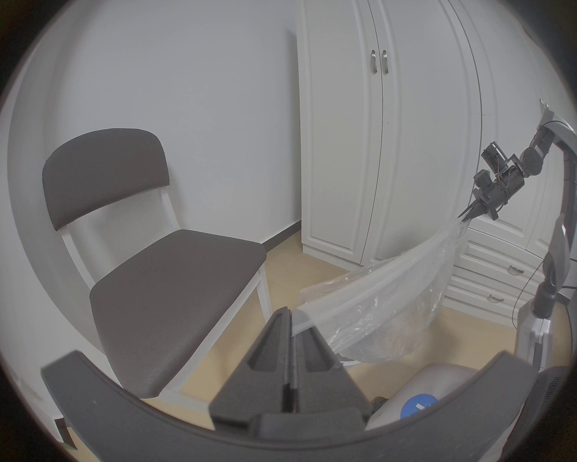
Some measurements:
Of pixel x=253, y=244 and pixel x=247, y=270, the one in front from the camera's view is pixel x=247, y=270.
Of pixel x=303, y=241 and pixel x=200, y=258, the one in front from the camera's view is pixel x=200, y=258.
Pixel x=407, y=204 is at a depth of 22 inches.
